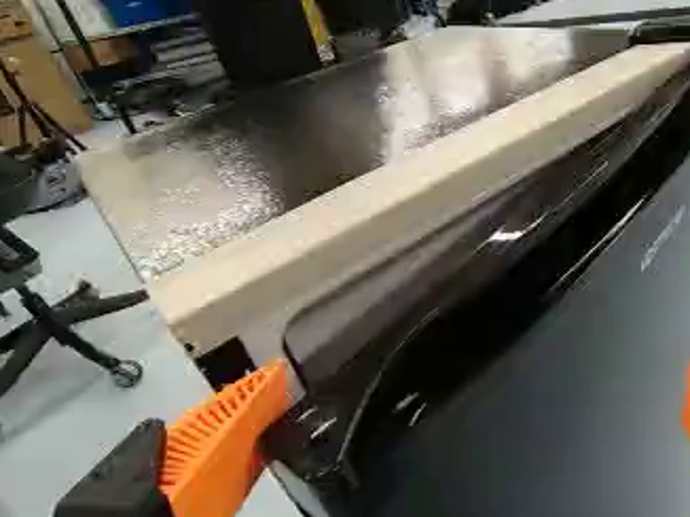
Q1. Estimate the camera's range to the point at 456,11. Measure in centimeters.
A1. 513.8 cm

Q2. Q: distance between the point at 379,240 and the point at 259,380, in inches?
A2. 4.3 in

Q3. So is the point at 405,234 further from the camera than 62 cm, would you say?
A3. no

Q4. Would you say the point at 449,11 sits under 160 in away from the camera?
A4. no

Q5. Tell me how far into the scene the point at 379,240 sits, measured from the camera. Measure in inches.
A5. 10.4 in

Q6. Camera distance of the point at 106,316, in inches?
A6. 82.3 in

